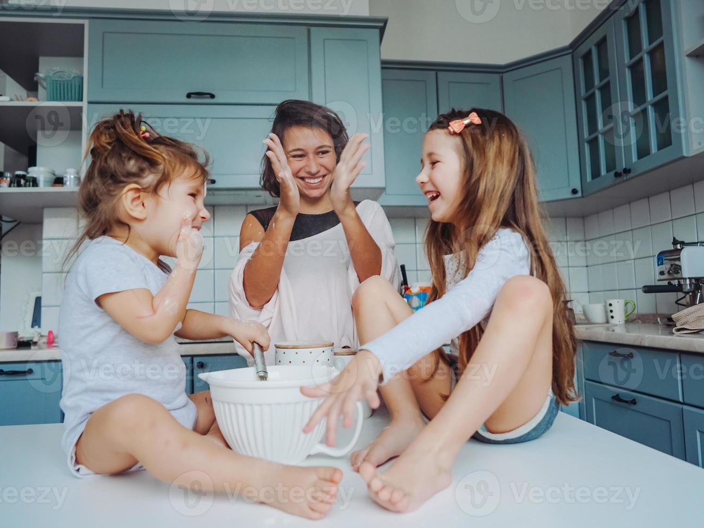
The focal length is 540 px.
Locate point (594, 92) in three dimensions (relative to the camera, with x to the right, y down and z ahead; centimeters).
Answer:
(105, -74, 233)

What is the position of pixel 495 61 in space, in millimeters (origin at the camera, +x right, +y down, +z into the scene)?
(789, -1110, 2953)

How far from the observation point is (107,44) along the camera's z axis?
2118 millimetres

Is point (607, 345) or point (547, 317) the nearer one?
point (547, 317)

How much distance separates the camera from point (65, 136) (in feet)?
7.76

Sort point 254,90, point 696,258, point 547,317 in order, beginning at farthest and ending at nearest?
point 254,90 > point 696,258 > point 547,317

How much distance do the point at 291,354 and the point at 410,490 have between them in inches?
14.1

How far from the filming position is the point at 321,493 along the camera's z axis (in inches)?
19.5

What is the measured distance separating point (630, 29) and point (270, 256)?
1.74 metres

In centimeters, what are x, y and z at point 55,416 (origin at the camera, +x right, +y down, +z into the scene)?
(-103, 53, 188)

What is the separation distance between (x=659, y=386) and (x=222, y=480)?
1485 mm

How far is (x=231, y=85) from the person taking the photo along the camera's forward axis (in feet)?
7.12

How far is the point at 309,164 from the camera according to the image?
1.37m

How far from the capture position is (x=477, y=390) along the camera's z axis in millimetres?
606

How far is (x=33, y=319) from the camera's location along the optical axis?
7.58ft

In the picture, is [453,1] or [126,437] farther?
[453,1]

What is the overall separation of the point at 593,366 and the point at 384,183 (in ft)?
3.45

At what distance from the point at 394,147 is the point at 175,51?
3.32ft

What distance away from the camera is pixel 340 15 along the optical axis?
7.27 ft

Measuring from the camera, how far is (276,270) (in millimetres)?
1288

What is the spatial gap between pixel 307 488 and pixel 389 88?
229cm

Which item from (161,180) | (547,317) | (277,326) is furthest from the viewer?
(277,326)
